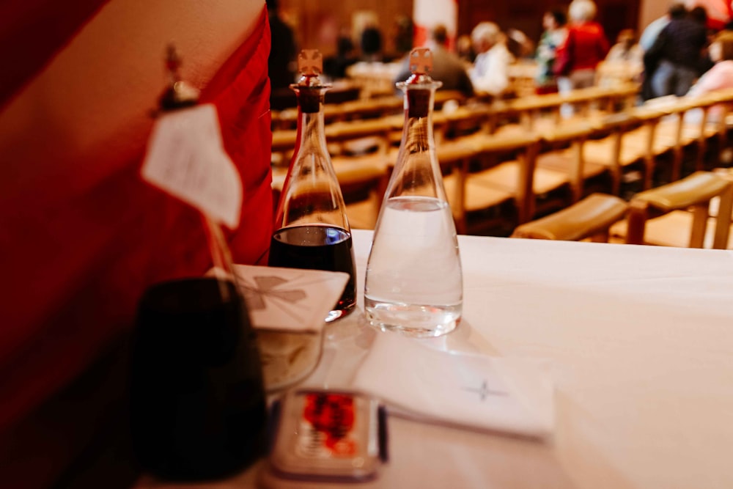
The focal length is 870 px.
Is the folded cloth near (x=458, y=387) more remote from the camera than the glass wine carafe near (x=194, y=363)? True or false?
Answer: True
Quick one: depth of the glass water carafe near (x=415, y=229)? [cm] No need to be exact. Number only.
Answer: 87
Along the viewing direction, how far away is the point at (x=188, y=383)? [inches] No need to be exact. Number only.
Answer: 25
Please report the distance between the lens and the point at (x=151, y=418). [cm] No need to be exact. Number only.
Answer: 65
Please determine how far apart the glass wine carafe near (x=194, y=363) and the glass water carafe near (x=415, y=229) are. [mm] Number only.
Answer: 308
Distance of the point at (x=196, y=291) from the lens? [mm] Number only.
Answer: 677
